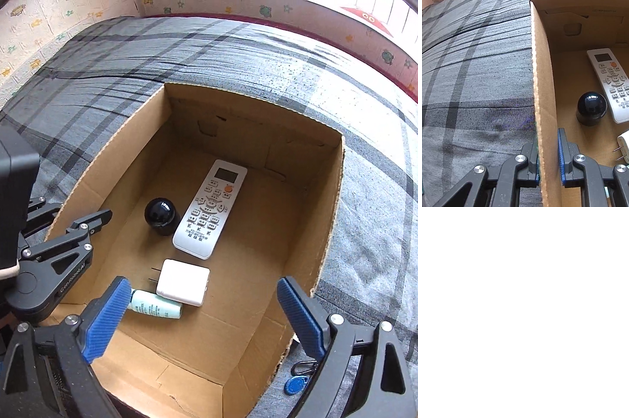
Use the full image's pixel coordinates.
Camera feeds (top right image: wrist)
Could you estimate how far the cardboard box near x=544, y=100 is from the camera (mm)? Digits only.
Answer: 93
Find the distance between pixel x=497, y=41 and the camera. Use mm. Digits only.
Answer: 288
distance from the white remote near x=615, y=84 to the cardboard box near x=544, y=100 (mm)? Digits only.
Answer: 128
